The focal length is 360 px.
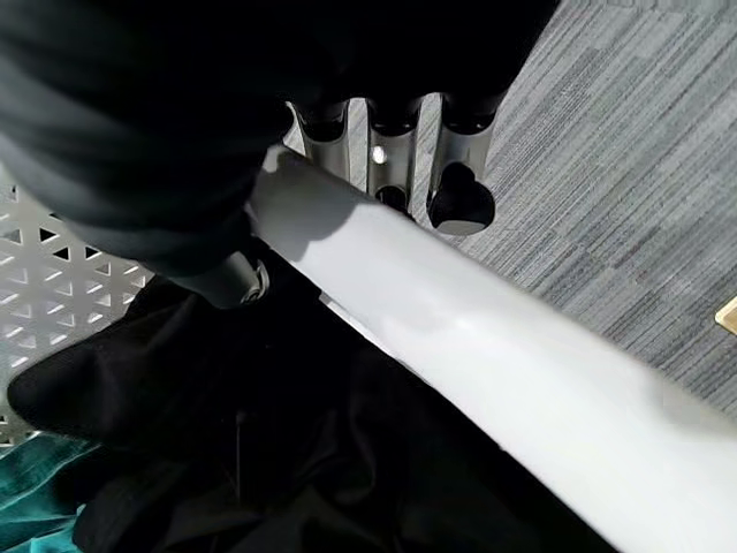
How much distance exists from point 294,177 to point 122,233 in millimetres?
42

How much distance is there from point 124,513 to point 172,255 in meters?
0.124

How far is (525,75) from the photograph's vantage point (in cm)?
88.0

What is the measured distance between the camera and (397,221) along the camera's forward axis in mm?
84

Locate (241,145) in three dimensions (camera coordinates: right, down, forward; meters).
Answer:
(-0.019, -0.025, 0.062)

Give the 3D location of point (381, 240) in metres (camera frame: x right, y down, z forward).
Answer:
(0.007, -0.012, 0.082)

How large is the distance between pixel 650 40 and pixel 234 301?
101.1cm

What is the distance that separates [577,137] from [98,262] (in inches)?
35.08

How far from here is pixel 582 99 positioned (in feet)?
2.538

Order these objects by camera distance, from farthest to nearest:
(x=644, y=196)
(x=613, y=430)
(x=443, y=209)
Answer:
(x=644, y=196) → (x=443, y=209) → (x=613, y=430)

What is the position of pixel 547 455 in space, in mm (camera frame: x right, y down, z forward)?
(37, 30, 68)

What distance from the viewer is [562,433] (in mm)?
66

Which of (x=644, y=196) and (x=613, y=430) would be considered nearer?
(x=613, y=430)

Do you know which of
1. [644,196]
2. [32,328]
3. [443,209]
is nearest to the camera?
[443,209]

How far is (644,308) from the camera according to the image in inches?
24.12

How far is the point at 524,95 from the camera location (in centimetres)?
87.0

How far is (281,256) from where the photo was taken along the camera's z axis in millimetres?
99

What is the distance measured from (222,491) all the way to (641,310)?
72.4 centimetres

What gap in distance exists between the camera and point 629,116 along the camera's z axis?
0.702 metres

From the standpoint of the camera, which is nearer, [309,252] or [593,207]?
[309,252]

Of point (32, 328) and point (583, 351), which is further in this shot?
point (32, 328)

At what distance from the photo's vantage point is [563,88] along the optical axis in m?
0.808

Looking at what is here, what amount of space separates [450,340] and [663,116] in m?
0.873
